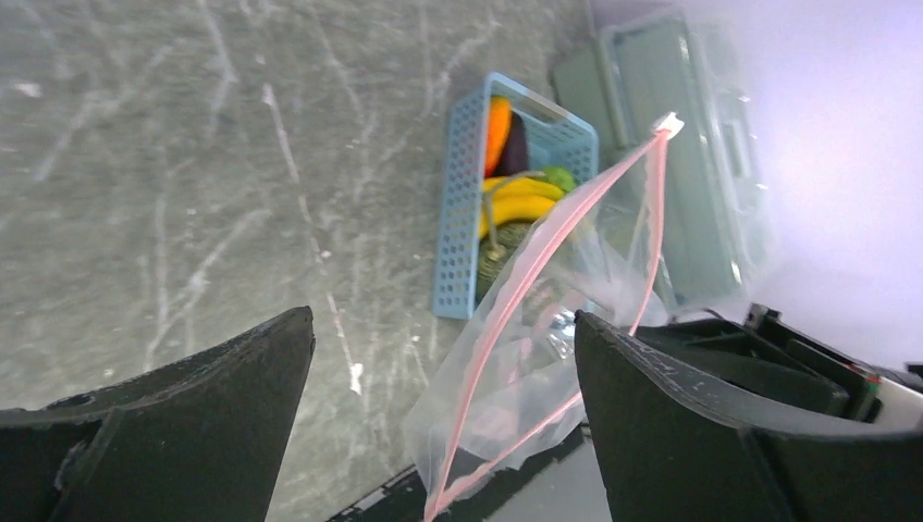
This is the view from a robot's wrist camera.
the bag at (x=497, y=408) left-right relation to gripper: Right
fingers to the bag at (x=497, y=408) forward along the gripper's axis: 0.2 in
